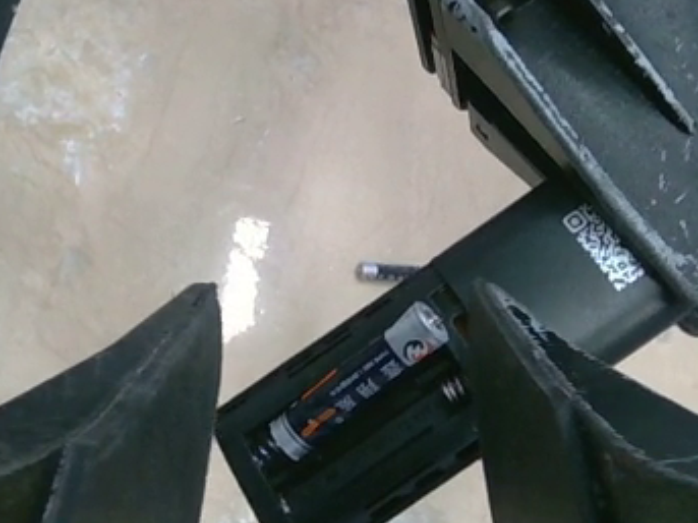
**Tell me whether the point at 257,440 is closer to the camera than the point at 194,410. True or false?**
False.

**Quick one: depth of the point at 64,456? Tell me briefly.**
The scene depth at the point at 64,456 is 71mm.

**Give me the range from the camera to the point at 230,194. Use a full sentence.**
The range from the camera to the point at 230,194 is 473mm.

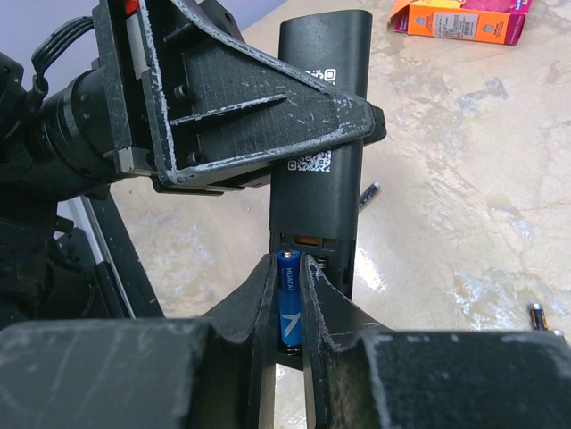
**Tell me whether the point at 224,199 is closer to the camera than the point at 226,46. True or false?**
False.

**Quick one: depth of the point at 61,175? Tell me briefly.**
The scene depth at the point at 61,175 is 190mm.

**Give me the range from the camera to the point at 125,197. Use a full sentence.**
The range from the camera to the point at 125,197 is 472mm.

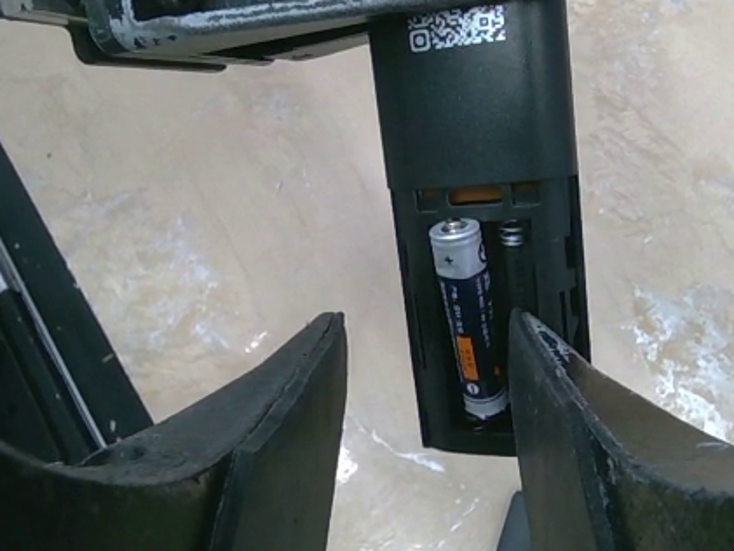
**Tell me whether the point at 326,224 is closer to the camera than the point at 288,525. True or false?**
False.

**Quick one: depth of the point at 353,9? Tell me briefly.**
The scene depth at the point at 353,9 is 120mm.

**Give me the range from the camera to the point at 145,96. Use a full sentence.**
The range from the camera to the point at 145,96 is 497mm.

